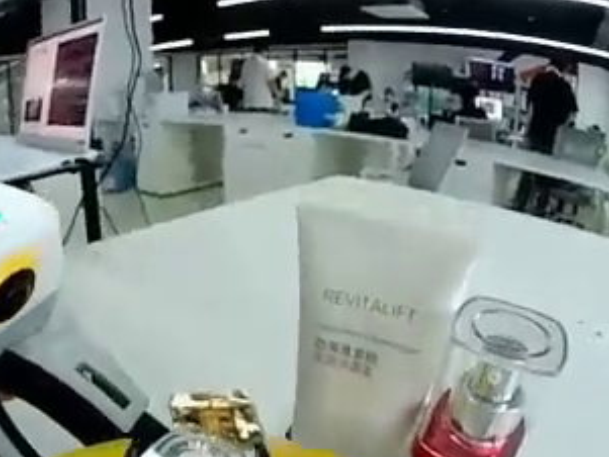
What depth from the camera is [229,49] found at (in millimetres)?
5042

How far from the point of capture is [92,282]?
486 millimetres

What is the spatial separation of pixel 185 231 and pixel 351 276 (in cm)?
59.3

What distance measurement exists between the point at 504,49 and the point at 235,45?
3.362 metres

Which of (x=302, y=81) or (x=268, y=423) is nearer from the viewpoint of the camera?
(x=268, y=423)

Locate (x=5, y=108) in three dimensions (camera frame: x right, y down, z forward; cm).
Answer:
(-349.2, -155.3, 410.4)

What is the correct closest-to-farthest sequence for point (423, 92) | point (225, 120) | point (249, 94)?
point (225, 120) < point (249, 94) < point (423, 92)

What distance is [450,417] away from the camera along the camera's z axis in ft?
0.408

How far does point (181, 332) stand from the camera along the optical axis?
39.9 cm

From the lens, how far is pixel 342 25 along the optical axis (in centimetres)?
501.0

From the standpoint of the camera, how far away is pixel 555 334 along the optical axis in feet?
0.375

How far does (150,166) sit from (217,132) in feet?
2.253

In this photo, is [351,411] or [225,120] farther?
[225,120]

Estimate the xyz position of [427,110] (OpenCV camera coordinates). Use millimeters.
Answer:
(1544, -1414, 4940)

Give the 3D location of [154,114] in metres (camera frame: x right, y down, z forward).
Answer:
(-1.250, -1.007, 3.449)

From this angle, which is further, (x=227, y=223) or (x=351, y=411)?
(x=227, y=223)

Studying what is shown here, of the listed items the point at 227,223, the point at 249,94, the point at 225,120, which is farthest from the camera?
the point at 249,94

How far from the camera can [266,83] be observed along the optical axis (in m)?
4.197

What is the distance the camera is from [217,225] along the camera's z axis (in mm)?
730

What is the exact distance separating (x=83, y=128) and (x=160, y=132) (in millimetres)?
3059

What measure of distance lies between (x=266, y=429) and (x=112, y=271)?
33.9 cm

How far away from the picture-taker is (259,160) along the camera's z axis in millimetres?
2916

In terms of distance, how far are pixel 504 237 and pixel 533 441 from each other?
561mm
